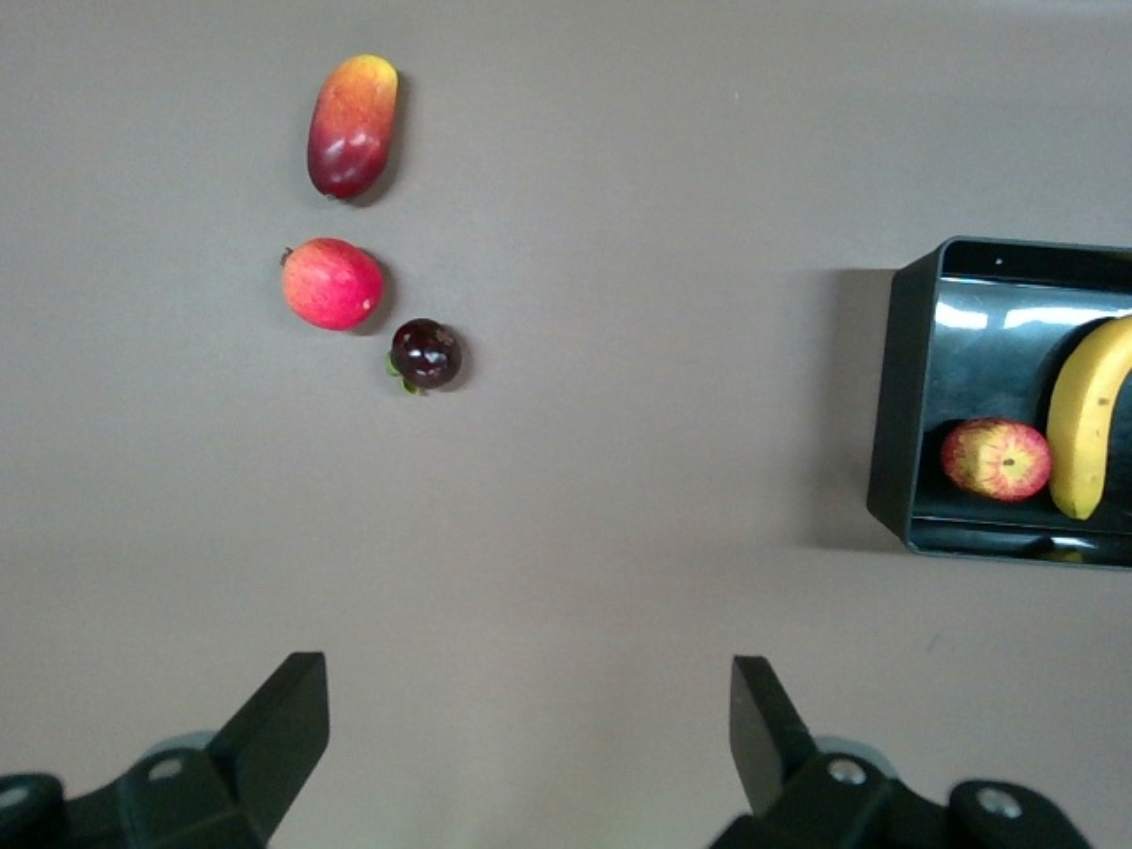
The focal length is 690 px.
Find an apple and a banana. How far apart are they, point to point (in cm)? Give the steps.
Apple: at (996, 458), depth ≈ 54.8 cm
Banana: at (1090, 379), depth ≈ 56.6 cm
Difference in the image plane ≈ 11.1 cm
Depth difference = 56.6 - 54.8 = 1.8 cm
Total distance = sqrt(difference in the image plane^2 + depth difference^2) = sqrt(11.1^2 + 1.8^2) = 11.2 cm
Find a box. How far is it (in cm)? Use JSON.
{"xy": [987, 313], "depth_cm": 60.4}
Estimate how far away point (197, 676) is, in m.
0.67
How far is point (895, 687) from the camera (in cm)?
64.2
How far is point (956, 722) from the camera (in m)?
0.64
